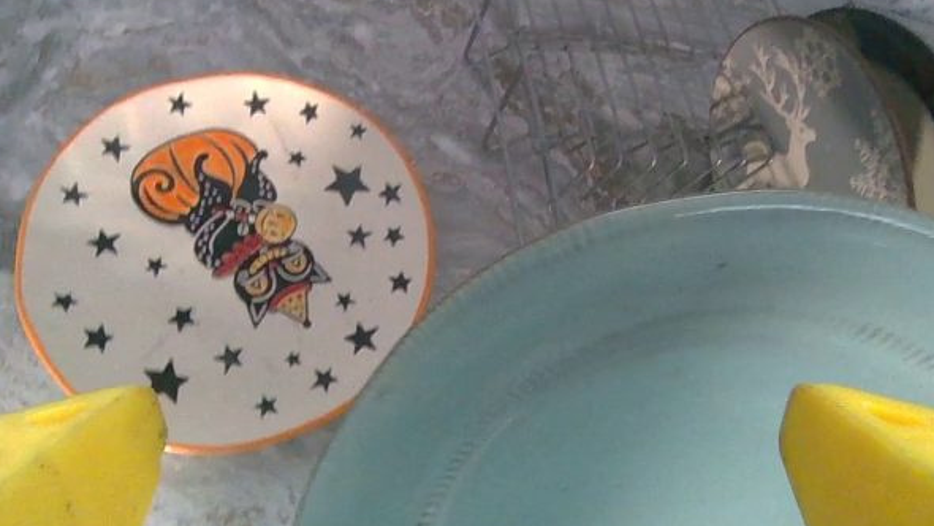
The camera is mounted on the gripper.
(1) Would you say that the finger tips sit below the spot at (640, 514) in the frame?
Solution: No.
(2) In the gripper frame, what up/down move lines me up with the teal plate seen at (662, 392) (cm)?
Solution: 4.1 centimetres down.
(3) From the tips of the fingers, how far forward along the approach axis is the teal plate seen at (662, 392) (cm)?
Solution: 4.8 centimetres.
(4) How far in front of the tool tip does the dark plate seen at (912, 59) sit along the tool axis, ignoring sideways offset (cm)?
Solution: 26.5 centimetres.
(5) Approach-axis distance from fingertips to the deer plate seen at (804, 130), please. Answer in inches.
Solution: 11.8 inches.
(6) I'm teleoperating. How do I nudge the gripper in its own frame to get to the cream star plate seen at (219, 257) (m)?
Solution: 0.143 metres to the left, then 0.117 metres down, then 0.231 metres forward.
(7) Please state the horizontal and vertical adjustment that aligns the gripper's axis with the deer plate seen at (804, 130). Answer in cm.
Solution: 21.0 centimetres to the right, then 6.4 centimetres down.
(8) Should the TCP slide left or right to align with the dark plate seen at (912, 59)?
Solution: Right.
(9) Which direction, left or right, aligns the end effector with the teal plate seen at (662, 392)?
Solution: Right.
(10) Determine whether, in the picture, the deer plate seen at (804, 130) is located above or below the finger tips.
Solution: Above.
